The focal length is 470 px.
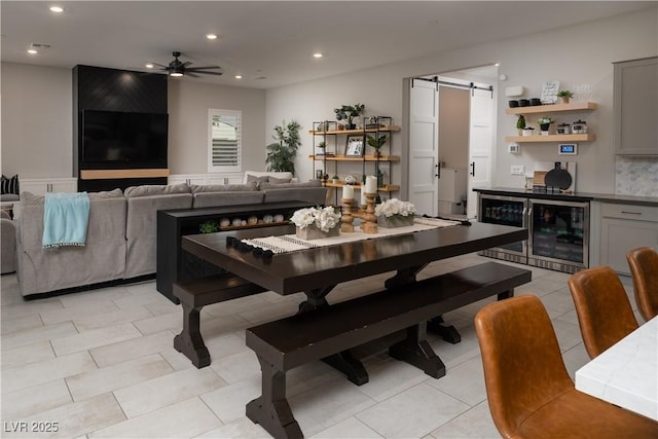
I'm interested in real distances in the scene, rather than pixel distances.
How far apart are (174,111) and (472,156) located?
19.7ft

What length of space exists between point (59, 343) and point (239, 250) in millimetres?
1624

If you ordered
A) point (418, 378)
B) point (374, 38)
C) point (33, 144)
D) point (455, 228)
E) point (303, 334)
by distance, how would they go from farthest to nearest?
point (33, 144) > point (374, 38) > point (455, 228) > point (418, 378) > point (303, 334)

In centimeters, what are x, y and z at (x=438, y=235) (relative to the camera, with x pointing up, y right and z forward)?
(-11, 75, 323)

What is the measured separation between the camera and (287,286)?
85.1 inches

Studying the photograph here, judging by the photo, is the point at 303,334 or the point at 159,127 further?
the point at 159,127

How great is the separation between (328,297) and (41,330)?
2.31 meters

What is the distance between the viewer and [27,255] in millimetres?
4051

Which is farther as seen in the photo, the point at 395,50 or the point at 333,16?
the point at 395,50

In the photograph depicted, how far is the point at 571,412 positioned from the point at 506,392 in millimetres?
296

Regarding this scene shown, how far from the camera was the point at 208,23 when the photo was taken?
555cm

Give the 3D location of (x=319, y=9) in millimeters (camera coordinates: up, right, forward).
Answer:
(2222, -103, 4980)

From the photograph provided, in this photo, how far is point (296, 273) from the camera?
7.29 feet

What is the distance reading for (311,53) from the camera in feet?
23.2

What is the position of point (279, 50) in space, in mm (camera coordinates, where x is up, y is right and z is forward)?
(2478, -733, 6910)

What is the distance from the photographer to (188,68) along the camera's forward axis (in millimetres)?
7492

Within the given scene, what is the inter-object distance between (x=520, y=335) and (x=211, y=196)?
382 cm

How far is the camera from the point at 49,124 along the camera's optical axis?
27.6ft

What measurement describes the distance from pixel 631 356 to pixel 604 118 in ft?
16.1

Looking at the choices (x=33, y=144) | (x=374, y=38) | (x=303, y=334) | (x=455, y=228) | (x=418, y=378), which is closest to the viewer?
(x=303, y=334)

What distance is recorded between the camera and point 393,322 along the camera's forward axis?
2582 mm

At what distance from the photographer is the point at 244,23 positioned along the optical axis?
5547 millimetres

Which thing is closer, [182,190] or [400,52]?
[182,190]
